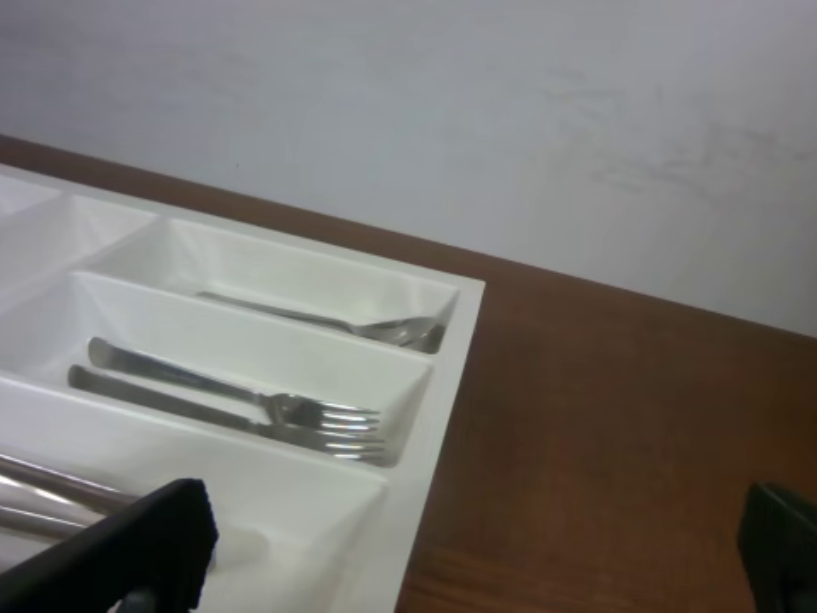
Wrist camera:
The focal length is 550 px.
How far should I advance the hand so its fingertips are level with the fork at column 291, row 409?
Approx. 8.1 in.
Find the left/right offset of the thin metal utensil at column 416, row 332 relative to the tips of the gripper.
About 1.7 in to the left.
Is the gripper going to be short of the thin metal utensil at column 416, row 332 even after moving 7 in in the direction it points?
Yes
